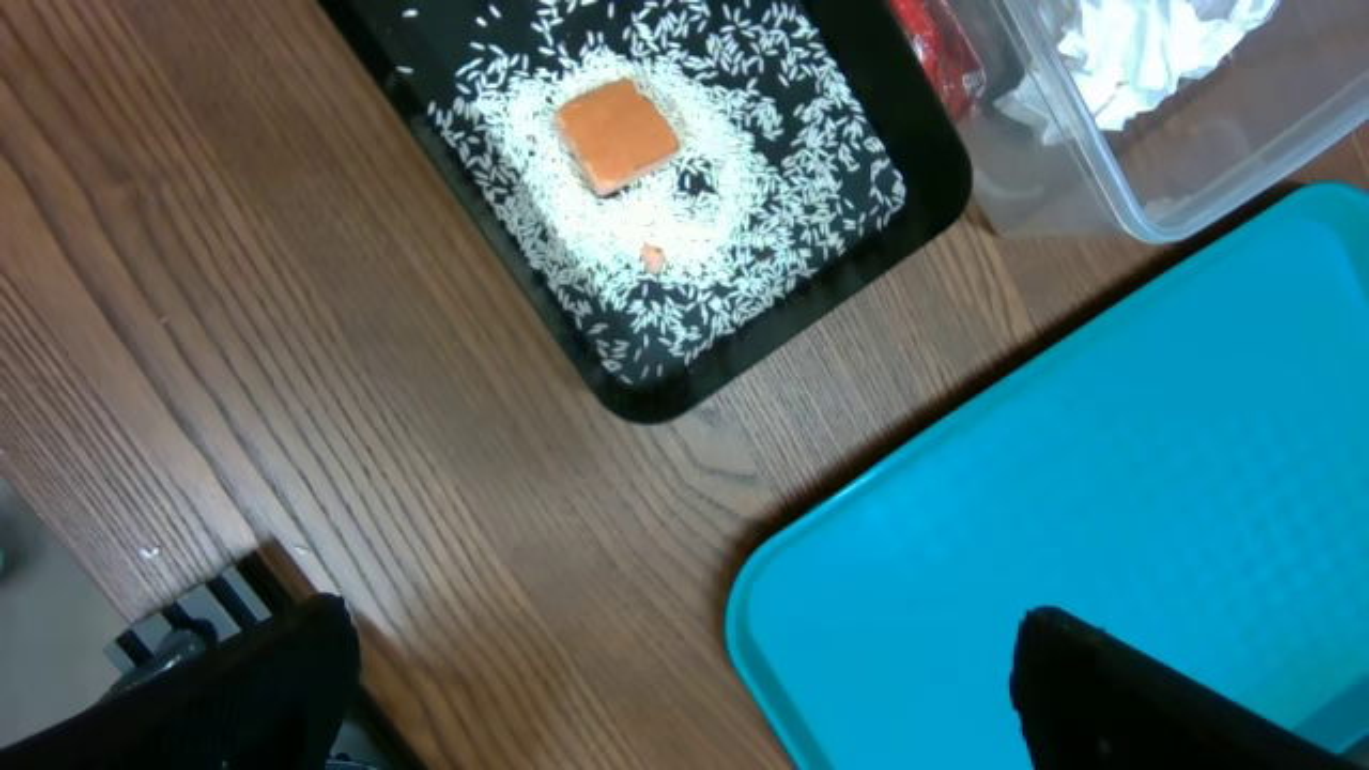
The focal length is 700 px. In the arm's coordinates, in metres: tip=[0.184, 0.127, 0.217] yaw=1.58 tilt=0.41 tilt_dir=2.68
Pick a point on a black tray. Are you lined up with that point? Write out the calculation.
Black tray: pixel (863, 35)
Where the gripper would land: (591, 414)
Offset right in the picture ≈ 0.116 m
Offset up in the picture ≈ 0.166 m
Picture right, in the arm's axes = (cos(yaw), sin(yaw)) = (cos(1.58), sin(1.58)) = (-0.009, 1.000)
Picture up, in the arm's axes = (-sin(yaw), cos(yaw)) = (-1.000, -0.009)
Move = offset right × picture right + offset up × picture up = 0.116 × (-0.009, 1.000) + 0.166 × (-1.000, -0.009) = (-0.167, 0.115) m
Goal = tip + move = (0.184, 0.127) + (-0.167, 0.115) = (0.017, 0.242) m
Distance to move = √((-0.167)² + 0.115²) = 0.203 m
Lined up (within 0.02 m)? 0.203 ≥ 0.02, so no
